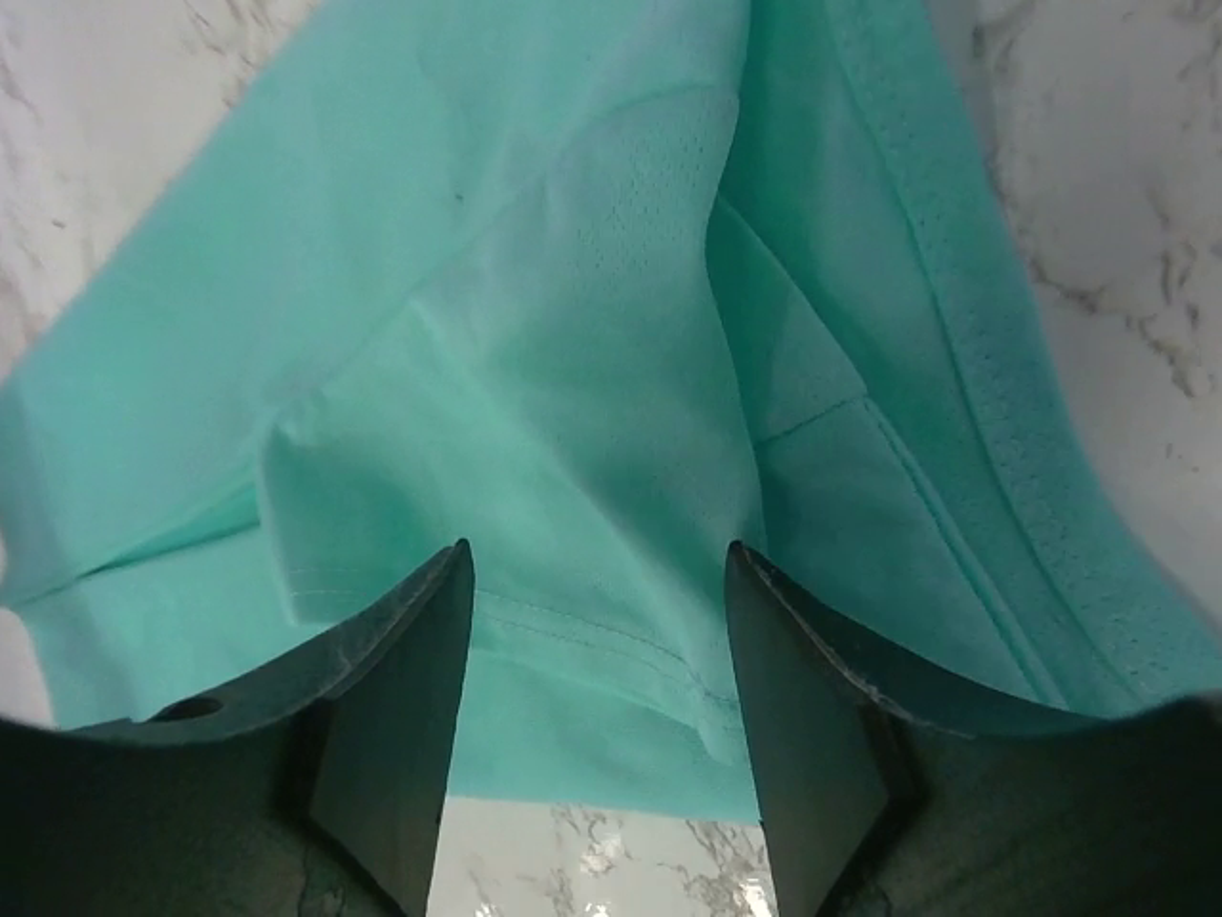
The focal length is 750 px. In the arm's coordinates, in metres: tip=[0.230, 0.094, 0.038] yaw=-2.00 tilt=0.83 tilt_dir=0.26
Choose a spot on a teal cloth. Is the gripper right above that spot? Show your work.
Teal cloth: pixel (596, 291)
Spot straight below the gripper: (632, 545)
Gap right in the image: about -0.005 m
Gap up in the image: about 0.053 m
Image right, in the arm's axes = (cos(yaw), sin(yaw)) = (cos(-2.00), sin(-2.00)) = (-0.416, -0.909)
Image up, in the arm's axes = (-sin(yaw), cos(yaw)) = (0.909, -0.416)
Move = gap right * image right + gap up * image up = -0.005 * (-0.416, -0.909) + 0.053 * (0.909, -0.416) = (0.050, -0.018) m
New position = tip + move = (0.230, 0.094) + (0.050, -0.018) = (0.280, 0.076) m
Distance to move = sqrt(0.050^2 + (-0.018)^2) = 0.053 m
Lined up (within 0.02 m)? 0.053 >= 0.02, so no
